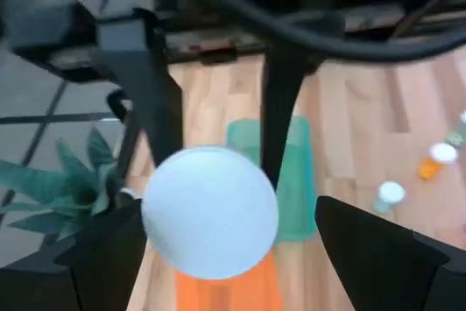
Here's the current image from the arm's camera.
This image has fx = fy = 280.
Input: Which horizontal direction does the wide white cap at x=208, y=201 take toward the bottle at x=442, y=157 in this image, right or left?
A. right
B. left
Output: A
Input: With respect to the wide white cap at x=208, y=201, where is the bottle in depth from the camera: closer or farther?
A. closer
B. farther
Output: B
